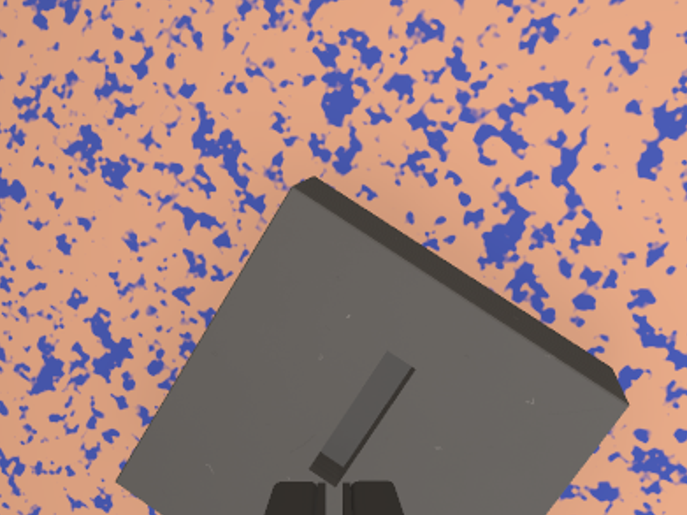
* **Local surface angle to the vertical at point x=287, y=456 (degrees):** 90 deg
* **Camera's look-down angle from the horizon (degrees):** 73 deg
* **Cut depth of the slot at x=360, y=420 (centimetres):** 1.1 cm
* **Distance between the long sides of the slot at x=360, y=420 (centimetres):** 0.9 cm
